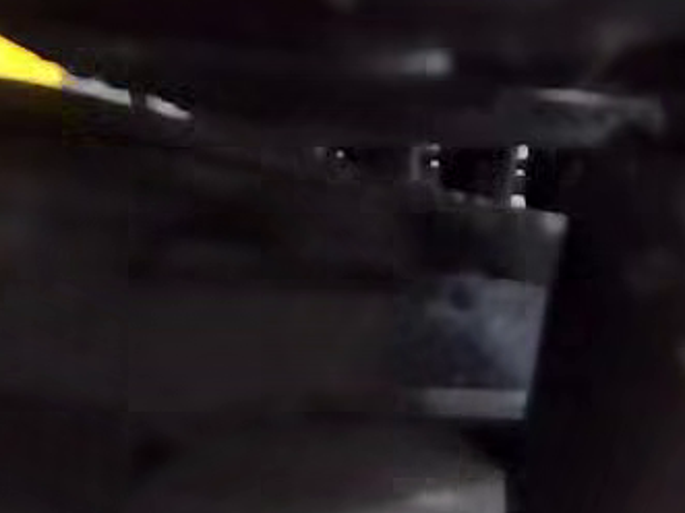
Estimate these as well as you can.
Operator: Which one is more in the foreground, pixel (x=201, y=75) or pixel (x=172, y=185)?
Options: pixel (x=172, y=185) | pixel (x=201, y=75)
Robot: pixel (x=201, y=75)
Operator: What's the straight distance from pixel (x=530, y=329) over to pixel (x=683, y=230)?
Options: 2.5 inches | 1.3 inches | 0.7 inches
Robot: 1.3 inches
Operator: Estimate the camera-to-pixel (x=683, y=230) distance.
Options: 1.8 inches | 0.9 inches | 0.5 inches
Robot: 1.8 inches
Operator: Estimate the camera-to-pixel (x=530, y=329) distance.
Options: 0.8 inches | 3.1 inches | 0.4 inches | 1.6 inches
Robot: 3.1 inches
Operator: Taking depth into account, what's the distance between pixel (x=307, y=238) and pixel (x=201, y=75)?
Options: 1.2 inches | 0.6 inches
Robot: 1.2 inches
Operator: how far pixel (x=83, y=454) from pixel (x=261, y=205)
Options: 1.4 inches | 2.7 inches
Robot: 1.4 inches
